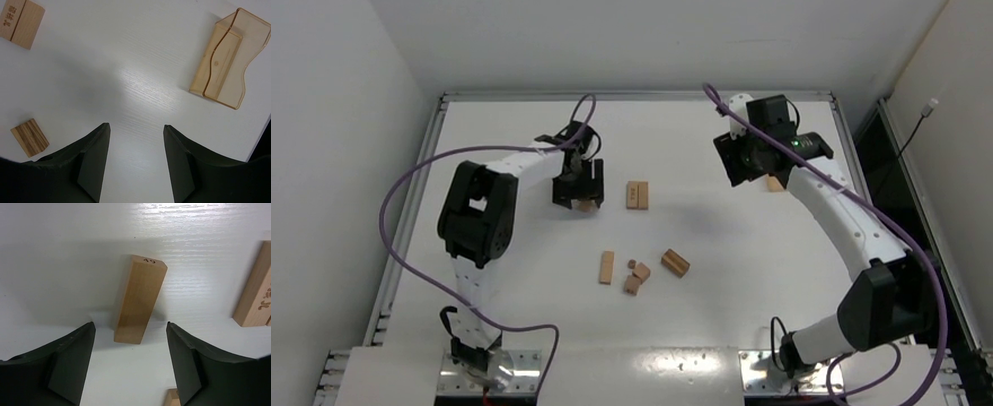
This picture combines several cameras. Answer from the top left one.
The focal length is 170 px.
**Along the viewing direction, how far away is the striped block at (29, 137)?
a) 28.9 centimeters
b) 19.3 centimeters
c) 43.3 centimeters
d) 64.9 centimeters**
a)

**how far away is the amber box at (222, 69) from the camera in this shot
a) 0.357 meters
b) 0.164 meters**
a)

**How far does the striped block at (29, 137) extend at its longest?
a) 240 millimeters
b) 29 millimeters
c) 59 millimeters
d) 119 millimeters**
c)

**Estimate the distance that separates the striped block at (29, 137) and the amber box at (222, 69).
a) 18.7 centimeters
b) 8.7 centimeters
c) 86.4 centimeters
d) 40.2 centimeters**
d)

